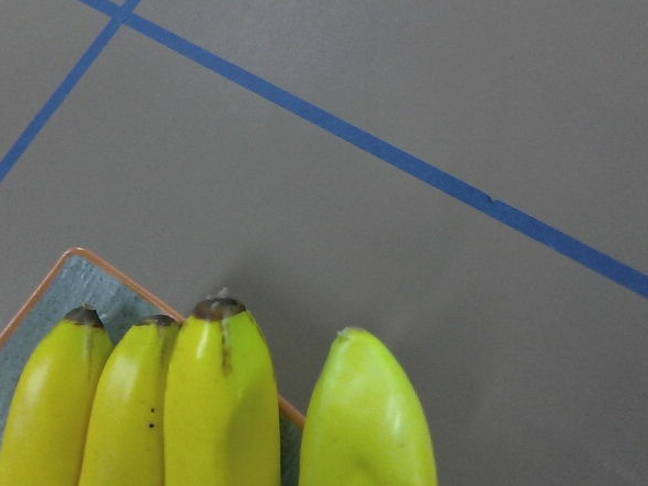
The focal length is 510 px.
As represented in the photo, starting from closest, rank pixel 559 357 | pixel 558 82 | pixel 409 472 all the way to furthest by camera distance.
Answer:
pixel 409 472, pixel 559 357, pixel 558 82

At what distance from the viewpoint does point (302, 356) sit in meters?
0.263

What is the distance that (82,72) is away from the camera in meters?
0.342

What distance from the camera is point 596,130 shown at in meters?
0.267

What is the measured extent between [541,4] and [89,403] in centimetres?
30.9

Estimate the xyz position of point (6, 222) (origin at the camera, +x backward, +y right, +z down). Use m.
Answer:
(-0.321, -0.201, -0.013)

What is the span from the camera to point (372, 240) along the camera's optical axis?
27.3 cm

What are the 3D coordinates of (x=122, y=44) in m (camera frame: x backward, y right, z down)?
(-0.342, -0.135, -0.133)

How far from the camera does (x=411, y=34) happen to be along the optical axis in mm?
303

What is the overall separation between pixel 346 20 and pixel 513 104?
0.375ft

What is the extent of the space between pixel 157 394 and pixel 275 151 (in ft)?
0.518

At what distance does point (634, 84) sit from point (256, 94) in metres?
0.210

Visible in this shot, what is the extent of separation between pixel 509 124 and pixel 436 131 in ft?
0.128

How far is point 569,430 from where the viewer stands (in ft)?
0.759

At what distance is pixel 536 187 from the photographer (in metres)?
0.264

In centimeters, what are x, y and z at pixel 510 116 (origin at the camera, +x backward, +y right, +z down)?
(-27.7, 10.2, -6.9)

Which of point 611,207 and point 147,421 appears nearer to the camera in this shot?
point 147,421

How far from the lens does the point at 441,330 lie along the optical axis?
25.4 cm

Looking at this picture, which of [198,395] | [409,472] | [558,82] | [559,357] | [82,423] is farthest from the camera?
[558,82]

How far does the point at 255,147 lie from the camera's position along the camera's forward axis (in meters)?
0.302

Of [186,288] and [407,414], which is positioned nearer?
[407,414]

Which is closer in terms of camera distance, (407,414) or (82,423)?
(407,414)

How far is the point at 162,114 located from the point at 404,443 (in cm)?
25.9
